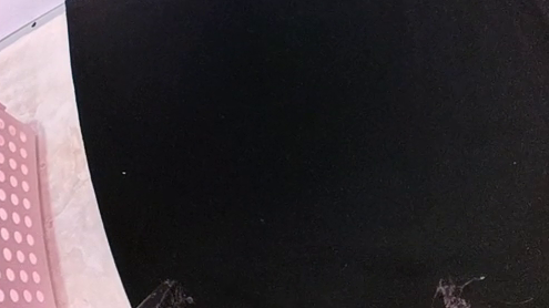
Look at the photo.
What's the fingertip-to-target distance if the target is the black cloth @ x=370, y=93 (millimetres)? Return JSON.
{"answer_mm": 210}
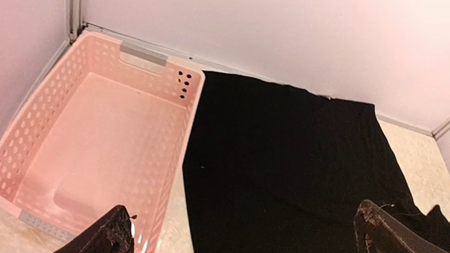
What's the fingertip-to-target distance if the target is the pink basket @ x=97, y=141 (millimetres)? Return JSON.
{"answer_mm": 324}
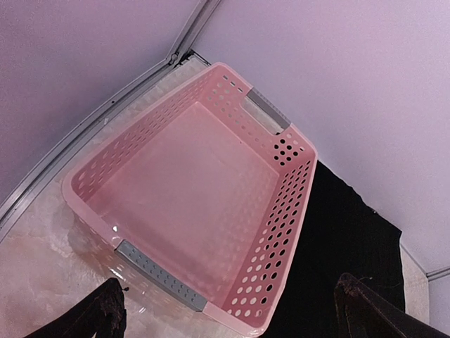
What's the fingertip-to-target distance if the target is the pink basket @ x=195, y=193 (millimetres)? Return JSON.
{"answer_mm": 225}
